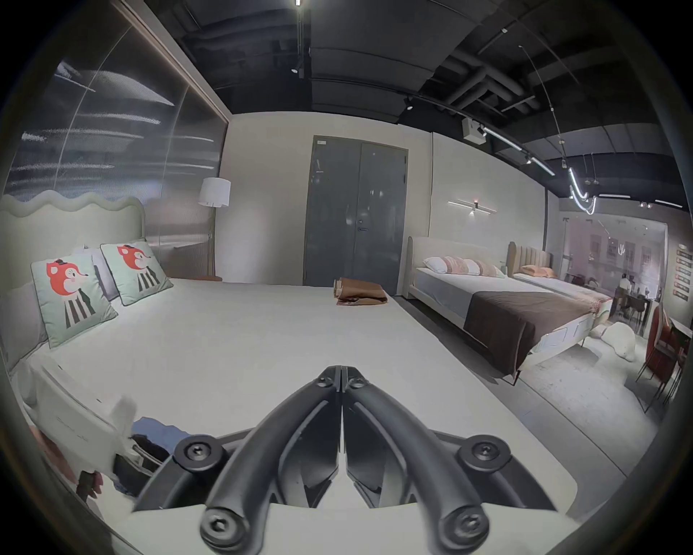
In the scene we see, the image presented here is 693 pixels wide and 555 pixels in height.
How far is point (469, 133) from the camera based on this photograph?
8.548 ft

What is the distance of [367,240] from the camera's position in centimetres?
295.6

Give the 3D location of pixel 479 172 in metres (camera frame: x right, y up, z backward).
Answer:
(2.413, 1.937, -2.910)

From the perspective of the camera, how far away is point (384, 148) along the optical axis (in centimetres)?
266.8

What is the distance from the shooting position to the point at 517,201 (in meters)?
3.13

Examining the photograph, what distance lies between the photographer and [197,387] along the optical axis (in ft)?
1.16

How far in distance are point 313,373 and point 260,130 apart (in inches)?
129.96

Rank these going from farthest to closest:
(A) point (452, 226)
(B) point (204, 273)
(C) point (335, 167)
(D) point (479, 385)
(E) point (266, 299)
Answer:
(A) point (452, 226)
(C) point (335, 167)
(B) point (204, 273)
(E) point (266, 299)
(D) point (479, 385)

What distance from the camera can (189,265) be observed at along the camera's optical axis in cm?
201.3

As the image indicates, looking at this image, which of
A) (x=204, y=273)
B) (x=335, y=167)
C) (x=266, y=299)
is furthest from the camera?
(x=335, y=167)

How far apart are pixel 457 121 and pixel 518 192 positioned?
1987 mm

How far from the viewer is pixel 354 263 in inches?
118.54

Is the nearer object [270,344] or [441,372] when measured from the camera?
[441,372]

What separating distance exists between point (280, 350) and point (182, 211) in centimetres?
224.1

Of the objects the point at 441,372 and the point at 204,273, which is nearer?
the point at 441,372

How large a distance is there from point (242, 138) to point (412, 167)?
264.3 cm

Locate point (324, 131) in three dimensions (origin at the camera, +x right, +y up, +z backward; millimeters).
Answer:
(-327, 2156, -2504)

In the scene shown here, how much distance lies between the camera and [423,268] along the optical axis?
276.7 centimetres

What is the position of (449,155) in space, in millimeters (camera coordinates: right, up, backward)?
(1732, 2077, -2789)

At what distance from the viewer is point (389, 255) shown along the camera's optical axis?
3.06 meters

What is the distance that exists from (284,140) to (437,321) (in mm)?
3185

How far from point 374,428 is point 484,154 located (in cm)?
451.0

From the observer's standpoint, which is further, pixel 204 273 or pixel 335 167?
pixel 335 167
